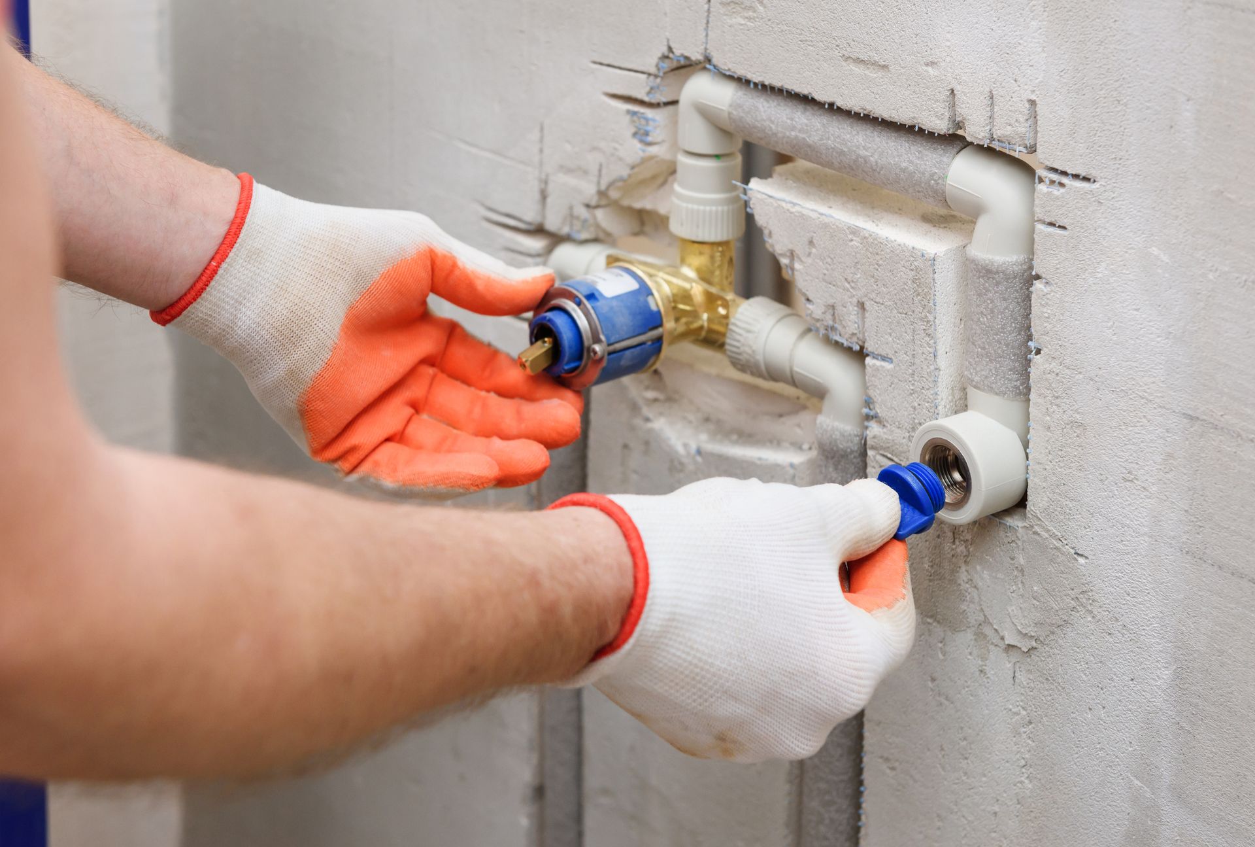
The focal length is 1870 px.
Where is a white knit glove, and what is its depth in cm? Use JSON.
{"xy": [376, 343], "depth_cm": 78.2}
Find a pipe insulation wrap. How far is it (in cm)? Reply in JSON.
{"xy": [848, 143], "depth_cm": 72.2}
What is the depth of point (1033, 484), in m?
0.703
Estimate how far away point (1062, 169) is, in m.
0.655
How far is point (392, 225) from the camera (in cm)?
76.8
